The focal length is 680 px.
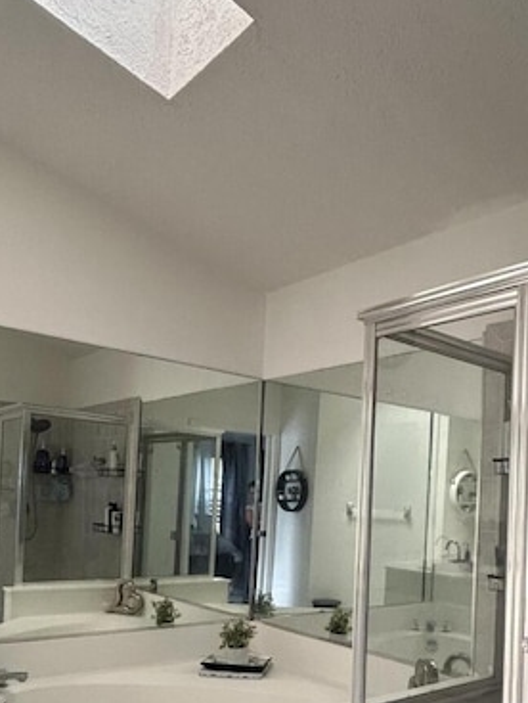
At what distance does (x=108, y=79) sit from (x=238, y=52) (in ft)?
1.60

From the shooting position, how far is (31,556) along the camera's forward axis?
2824 millimetres

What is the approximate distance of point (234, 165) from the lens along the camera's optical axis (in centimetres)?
265

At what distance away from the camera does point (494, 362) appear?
179 centimetres

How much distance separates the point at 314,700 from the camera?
2.58 metres

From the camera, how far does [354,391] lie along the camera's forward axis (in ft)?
9.70

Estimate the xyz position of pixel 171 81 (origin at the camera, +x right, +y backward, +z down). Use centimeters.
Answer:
(-26, -237, -78)

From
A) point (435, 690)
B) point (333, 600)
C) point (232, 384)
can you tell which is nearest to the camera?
point (435, 690)

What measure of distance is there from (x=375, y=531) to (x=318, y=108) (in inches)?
51.3

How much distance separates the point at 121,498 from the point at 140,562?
308mm

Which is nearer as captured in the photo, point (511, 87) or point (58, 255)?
point (511, 87)

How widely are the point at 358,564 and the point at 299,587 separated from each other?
1.25m

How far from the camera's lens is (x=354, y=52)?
2.01 metres

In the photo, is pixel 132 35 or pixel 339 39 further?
pixel 132 35

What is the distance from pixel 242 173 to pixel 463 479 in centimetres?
137

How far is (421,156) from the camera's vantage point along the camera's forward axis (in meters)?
2.32

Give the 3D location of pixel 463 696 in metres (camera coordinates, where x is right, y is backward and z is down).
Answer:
(0.58, -1.76, 1.01)

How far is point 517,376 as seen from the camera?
5.24 feet

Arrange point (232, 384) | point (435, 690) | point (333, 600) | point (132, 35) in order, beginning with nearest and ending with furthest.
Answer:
1. point (435, 690)
2. point (132, 35)
3. point (333, 600)
4. point (232, 384)

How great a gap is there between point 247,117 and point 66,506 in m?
1.70

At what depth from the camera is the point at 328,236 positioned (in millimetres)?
2933

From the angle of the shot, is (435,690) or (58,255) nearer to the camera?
(435,690)

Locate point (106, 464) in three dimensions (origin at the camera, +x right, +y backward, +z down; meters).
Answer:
(-0.69, -3.07, 0.54)
